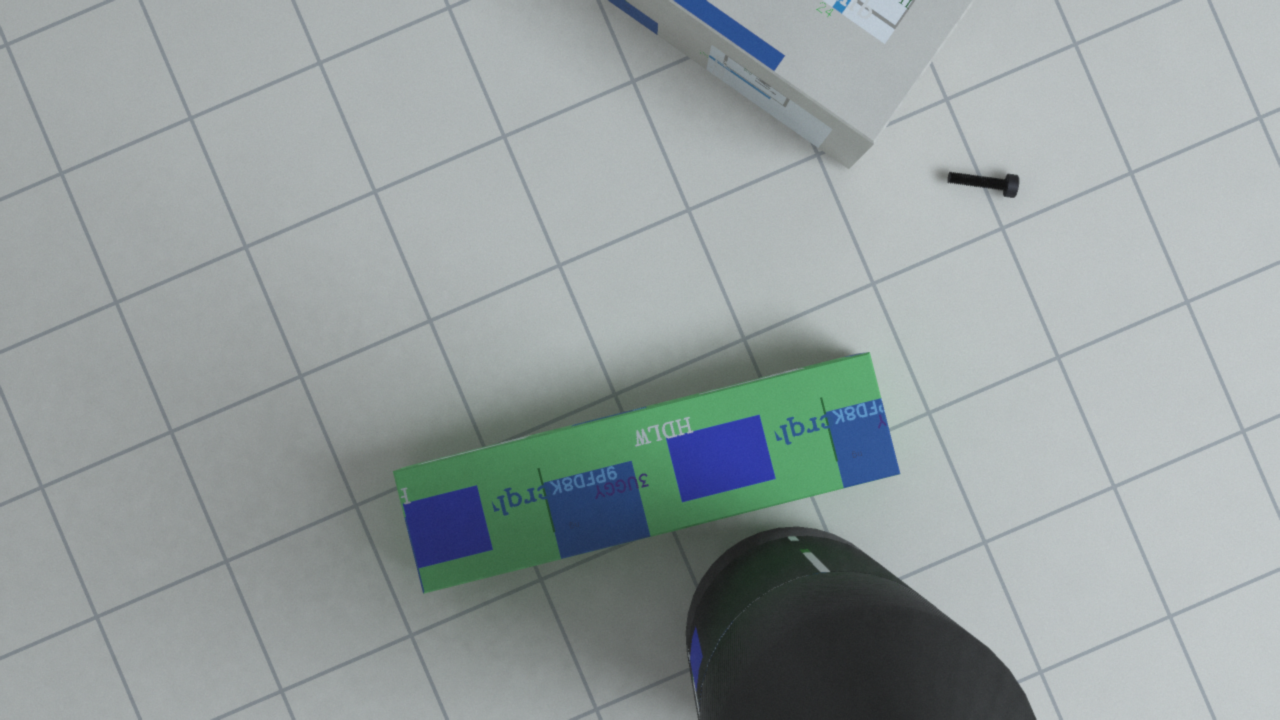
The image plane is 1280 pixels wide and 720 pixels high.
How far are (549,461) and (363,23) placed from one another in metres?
0.196

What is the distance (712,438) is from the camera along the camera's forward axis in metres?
0.625

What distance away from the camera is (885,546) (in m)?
0.662

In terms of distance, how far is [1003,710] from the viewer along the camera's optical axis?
413 millimetres

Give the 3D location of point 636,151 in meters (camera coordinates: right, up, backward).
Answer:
(-0.001, 0.085, -0.664)

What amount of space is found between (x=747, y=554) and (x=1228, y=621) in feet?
0.677

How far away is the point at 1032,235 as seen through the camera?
66.4cm

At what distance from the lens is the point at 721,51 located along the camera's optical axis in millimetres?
614

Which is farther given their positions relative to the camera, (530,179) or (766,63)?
(530,179)

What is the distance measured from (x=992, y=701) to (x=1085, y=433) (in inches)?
10.75

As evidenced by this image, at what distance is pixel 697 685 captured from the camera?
20.89 inches

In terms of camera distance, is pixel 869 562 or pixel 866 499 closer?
pixel 869 562

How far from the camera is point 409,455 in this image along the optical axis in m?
0.663

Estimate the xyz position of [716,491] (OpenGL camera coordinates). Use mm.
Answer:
(29, -50, -625)

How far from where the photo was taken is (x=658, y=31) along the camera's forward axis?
2.151 feet

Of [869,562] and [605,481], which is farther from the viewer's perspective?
[605,481]

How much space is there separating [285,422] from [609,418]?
0.137 m

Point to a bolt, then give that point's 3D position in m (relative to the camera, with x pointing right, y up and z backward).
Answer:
(987,182), at (0.139, 0.071, -0.657)
